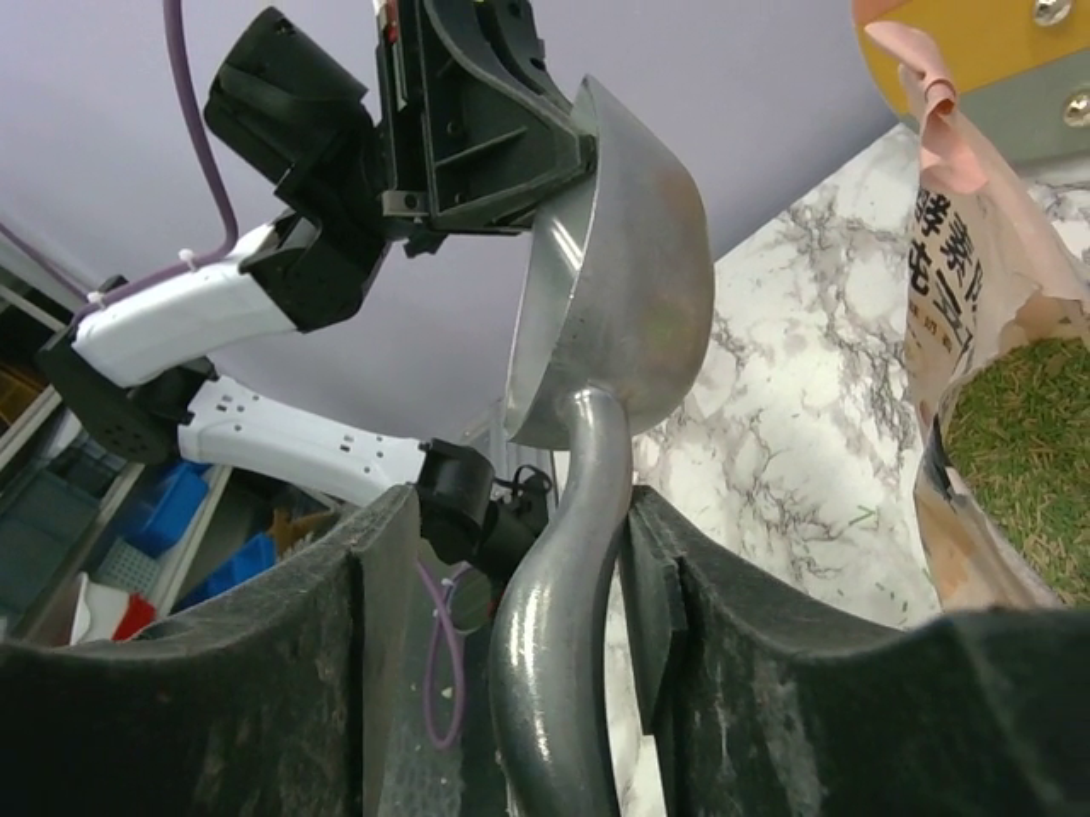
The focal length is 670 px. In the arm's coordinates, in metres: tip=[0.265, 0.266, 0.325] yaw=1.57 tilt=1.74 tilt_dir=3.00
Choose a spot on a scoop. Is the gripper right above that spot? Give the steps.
Scoop: pixel (615, 314)
Where the gripper would land: below the image
Error right in the image ≈ 0.038 m
Error up in the image ≈ 0.022 m
Image right, in the arm's axes = (cos(yaw), sin(yaw)) = (cos(1.57), sin(1.57)) = (0.001, 1.000)
Image up, in the arm's axes = (-sin(yaw), cos(yaw)) = (-1.000, 0.001)
Move = error right × image right + error up × image up = 0.038 × (0.001, 1.000) + 0.022 × (-1.000, 0.001) = (-0.022, 0.038) m
New position = tip + move = (0.265, 0.266) + (-0.022, 0.038) = (0.243, 0.304) m
Distance to move = √((-0.022)² + 0.038²) = 0.044 m
Lined up (within 0.02 m)? 0.044 ≥ 0.02, so no
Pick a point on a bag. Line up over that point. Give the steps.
Bag: pixel (1005, 259)
Where the gripper would land: below the image
Error right in the image ≈ 0.119 m
Error up in the image ≈ 0.057 m
Image right, in the arm's axes = (cos(yaw), sin(yaw)) = (cos(1.57), sin(1.57)) = (0.001, 1.000)
Image up, in the arm's axes = (-sin(yaw), cos(yaw)) = (-1.000, 0.001)
Move = error right × image right + error up × image up = 0.119 × (0.001, 1.000) + 0.057 × (-1.000, 0.001) = (-0.057, 0.119) m
New position = tip + move = (0.265, 0.266) + (-0.057, 0.119) = (0.208, 0.385) m
Distance to move = √((-0.057)² + 0.119²) = 0.132 m
Already lined up (within 0.02 m)? 0.132 ≥ 0.02, so no
